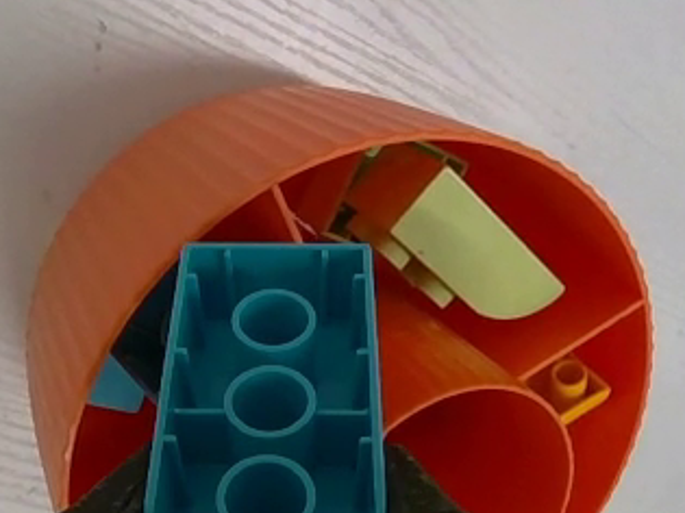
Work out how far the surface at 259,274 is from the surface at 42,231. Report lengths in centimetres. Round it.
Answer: Around 11 cm, point to point.
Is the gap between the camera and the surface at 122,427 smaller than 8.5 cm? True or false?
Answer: False.
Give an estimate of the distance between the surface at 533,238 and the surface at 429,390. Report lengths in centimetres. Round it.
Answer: Roughly 7 cm.
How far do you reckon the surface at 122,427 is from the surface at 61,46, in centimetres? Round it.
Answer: Straight line: 10 cm.
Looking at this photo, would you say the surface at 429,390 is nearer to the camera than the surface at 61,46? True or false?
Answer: True.
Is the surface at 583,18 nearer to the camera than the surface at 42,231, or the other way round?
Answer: The surface at 42,231 is nearer the lens.
